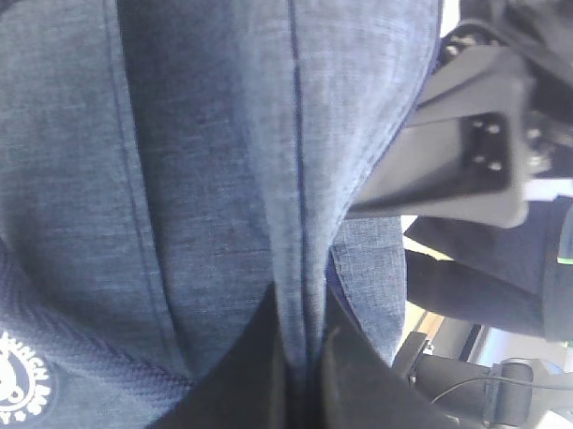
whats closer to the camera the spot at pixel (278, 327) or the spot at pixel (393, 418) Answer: spot at pixel (393, 418)
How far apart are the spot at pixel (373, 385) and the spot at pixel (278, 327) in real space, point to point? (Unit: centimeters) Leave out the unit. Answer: 2.5
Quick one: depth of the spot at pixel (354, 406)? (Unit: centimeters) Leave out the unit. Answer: 6.9
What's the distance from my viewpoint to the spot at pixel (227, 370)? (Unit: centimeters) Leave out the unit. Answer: 7.9
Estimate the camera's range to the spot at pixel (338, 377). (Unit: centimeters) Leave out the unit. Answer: 7.7
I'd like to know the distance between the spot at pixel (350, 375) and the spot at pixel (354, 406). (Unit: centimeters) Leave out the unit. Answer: 0.9
